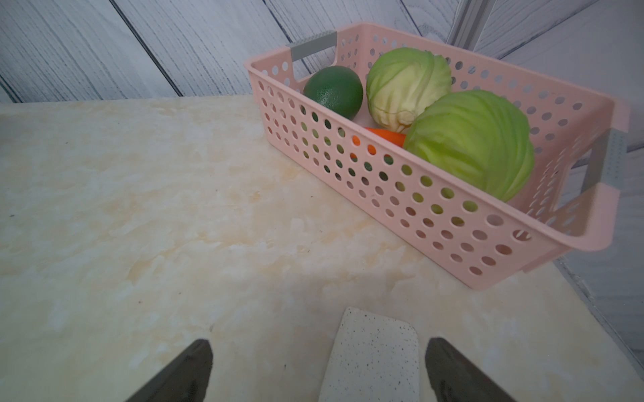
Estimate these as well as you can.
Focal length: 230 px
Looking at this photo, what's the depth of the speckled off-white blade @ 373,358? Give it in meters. 0.145 m
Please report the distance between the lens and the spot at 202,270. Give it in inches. 6.9 in
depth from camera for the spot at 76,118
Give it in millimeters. 277 mm
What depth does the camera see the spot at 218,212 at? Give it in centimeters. 20.9 cm
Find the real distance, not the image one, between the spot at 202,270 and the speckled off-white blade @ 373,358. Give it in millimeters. 137 mm
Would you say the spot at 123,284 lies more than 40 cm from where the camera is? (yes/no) no
